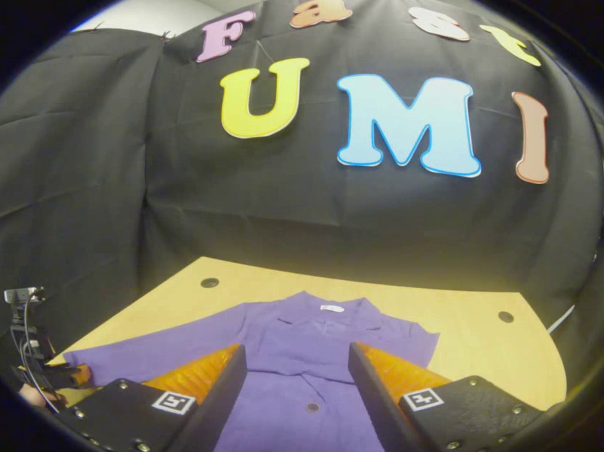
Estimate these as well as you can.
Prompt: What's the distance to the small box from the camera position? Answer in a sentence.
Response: The camera can't see the small box from here.

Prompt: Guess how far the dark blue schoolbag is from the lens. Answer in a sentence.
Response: There isn't a dark blue schoolbag in this view.

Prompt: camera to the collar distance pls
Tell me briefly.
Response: 499 mm from the camera.

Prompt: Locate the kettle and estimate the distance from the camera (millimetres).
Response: I can't spot any kettle.

